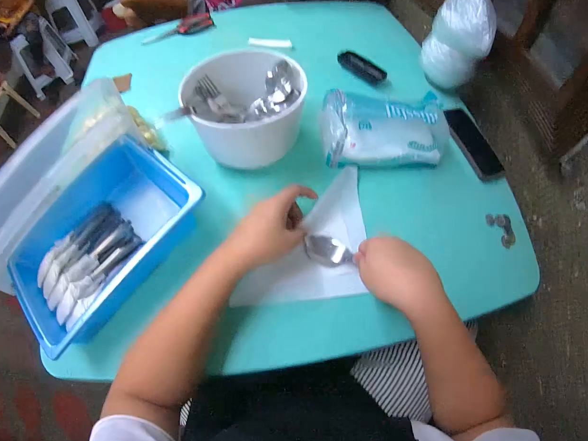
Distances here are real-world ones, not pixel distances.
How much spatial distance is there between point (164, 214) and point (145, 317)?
0.537 feet

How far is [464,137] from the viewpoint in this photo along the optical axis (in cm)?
49.1

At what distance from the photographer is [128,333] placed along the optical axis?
0.361 meters

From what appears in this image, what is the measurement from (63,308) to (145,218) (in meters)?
0.191

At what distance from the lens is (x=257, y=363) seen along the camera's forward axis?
13.04 inches

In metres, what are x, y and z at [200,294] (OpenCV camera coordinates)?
(-0.098, 0.077, 0.289)

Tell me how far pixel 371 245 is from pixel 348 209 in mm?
112

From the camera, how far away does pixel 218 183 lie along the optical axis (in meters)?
0.455

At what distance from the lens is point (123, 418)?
20.0cm

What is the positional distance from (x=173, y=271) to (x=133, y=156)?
0.650ft

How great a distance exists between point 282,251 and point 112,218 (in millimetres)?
287

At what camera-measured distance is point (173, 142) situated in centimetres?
48.0

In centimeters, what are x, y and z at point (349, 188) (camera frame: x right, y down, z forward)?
(8.4, -4.9, 43.6)

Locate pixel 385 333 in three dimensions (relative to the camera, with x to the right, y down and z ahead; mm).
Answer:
(127, 148, 360)

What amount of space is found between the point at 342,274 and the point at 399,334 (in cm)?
11.9

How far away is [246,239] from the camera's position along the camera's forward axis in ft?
1.050

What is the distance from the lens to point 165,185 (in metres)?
0.430

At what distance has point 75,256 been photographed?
1.182 feet
